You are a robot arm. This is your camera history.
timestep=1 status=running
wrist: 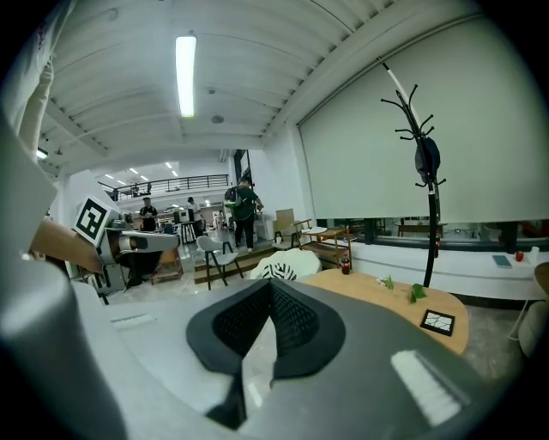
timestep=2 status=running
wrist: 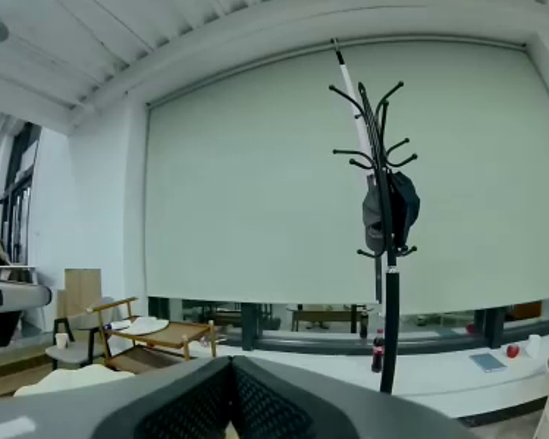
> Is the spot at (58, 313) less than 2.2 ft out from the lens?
no
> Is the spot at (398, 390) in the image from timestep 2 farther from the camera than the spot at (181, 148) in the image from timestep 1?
no
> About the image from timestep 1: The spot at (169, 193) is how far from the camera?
15.0 ft
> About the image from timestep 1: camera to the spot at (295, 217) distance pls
7.8 ft
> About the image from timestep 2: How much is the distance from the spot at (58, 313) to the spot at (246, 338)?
6.7 ft
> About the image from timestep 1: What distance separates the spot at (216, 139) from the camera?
8.1 ft
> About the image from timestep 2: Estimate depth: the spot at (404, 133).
4.2 ft
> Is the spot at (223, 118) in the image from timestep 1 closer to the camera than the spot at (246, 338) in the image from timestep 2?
no
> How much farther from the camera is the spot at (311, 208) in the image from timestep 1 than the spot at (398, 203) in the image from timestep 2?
4.6 ft
